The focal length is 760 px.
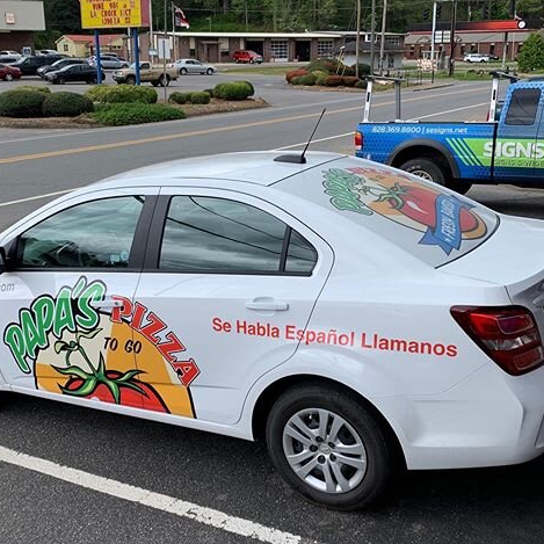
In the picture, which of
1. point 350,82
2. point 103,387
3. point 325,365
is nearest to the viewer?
point 325,365

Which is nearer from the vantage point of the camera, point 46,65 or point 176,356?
point 176,356

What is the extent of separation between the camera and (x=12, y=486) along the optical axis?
154 inches

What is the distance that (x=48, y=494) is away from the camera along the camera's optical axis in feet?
12.6

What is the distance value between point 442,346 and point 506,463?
60cm

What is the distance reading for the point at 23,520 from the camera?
11.9 ft

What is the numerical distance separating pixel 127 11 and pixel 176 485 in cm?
3510

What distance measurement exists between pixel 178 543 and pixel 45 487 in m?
0.90

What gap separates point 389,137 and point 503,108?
1629 mm

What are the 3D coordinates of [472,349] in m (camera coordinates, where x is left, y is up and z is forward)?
(-0.84, -0.33, 3.20)

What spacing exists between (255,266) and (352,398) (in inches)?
30.8

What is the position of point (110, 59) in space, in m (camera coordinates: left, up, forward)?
(14.19, 18.67, 66.48)

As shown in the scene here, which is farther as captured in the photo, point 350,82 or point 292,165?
point 350,82

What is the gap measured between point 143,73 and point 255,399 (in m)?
54.4

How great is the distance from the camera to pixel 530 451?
3307 millimetres

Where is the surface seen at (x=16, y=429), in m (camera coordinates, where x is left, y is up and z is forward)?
(1.56, -0.96, 4.55)

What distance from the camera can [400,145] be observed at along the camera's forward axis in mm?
11092

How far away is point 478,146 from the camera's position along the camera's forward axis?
1062 centimetres

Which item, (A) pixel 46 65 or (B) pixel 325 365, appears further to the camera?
(A) pixel 46 65

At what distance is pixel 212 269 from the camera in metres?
3.76

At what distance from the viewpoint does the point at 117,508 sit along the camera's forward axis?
371 centimetres

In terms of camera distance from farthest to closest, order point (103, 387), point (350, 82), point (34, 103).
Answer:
point (350, 82) > point (34, 103) > point (103, 387)

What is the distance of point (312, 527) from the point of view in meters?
3.53
